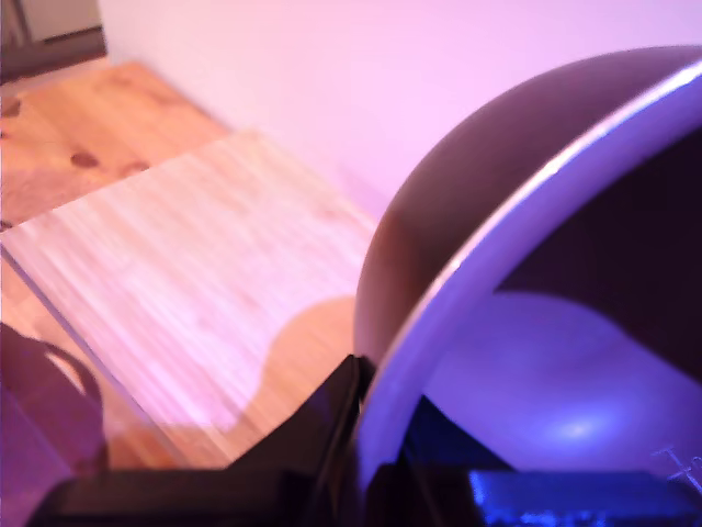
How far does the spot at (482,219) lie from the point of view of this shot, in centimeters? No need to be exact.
8 cm

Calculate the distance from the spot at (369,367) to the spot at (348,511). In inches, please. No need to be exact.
1 in

